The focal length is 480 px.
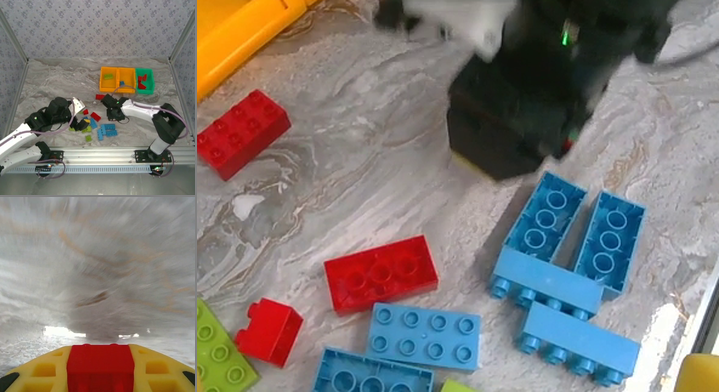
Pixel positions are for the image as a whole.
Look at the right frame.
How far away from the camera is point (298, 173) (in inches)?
13.18

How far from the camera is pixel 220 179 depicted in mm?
327

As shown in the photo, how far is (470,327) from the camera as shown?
27.7 cm

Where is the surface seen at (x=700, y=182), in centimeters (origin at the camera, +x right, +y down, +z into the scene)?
(17.7, -1.0, 35.7)

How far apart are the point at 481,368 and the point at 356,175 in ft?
0.511

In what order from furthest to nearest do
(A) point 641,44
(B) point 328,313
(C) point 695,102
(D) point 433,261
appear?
(C) point 695,102, (D) point 433,261, (B) point 328,313, (A) point 641,44

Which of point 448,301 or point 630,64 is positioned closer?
point 448,301

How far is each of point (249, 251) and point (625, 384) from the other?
25.1cm

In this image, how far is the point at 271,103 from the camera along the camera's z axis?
336 mm

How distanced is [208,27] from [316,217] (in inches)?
7.98

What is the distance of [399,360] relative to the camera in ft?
0.866

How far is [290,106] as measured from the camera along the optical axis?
1.181ft

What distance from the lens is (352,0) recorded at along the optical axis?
16.36 inches

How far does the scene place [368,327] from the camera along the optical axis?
290 millimetres

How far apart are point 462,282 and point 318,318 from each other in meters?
0.094

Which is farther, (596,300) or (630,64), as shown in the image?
(630,64)

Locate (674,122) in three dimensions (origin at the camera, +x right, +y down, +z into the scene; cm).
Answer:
(16.8, -5.7, 38.0)
